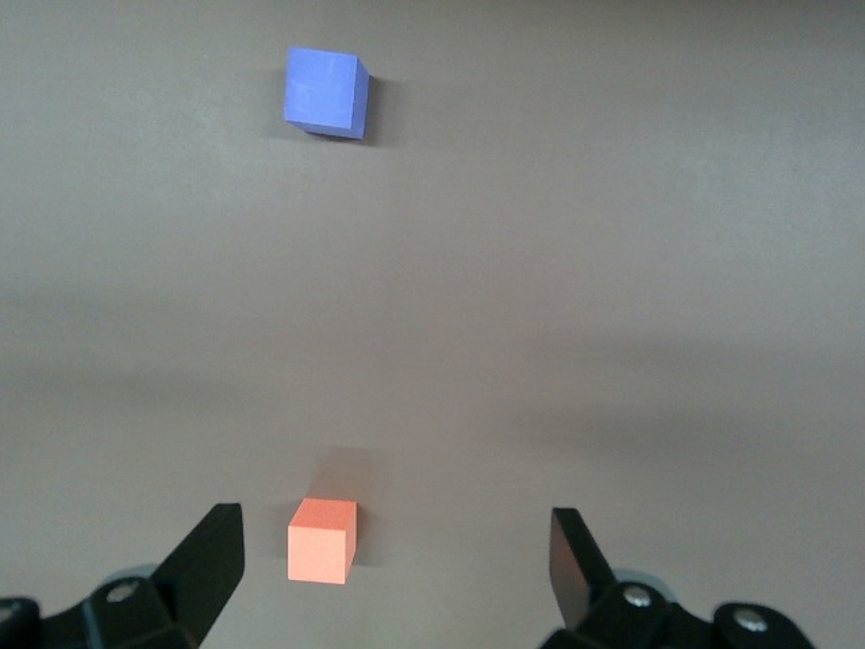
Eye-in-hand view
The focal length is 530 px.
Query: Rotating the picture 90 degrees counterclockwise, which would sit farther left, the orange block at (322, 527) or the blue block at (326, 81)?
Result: the blue block
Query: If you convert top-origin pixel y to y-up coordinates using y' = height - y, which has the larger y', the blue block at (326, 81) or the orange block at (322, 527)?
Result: the blue block
